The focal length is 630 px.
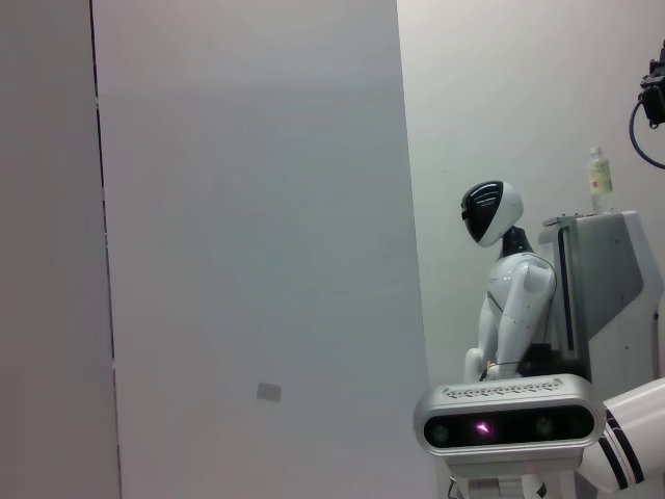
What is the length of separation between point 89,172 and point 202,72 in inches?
7.55

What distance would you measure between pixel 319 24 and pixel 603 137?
93.89 inches

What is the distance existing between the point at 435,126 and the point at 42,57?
2362 millimetres

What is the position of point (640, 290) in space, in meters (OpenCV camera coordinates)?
(0.948, 0.114, 1.925)

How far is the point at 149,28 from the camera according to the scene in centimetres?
83.1

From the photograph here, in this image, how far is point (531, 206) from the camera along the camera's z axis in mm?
2858

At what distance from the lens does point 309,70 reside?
0.82 m

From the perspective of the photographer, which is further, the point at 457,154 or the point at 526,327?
the point at 457,154

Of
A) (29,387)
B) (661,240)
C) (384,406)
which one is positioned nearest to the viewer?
(29,387)

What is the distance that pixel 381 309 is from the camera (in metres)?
0.81

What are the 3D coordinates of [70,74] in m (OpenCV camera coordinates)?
(-0.304, -0.213, 0.761)

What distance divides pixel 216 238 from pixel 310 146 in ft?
0.56

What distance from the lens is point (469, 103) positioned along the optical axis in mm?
2891

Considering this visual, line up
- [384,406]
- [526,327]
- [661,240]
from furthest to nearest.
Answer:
[661,240] > [526,327] > [384,406]

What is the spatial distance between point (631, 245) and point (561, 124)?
3.609 ft

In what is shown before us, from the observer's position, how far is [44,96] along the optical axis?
69.9cm

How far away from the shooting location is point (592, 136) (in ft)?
9.35

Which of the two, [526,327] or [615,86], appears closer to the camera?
[526,327]

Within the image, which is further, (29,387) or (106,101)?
(106,101)

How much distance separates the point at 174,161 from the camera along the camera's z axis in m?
0.83

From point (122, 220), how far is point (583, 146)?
2.51m

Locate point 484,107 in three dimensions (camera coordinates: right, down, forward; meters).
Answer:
(0.722, -0.659, 2.888)

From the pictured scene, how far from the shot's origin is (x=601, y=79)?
2860 mm
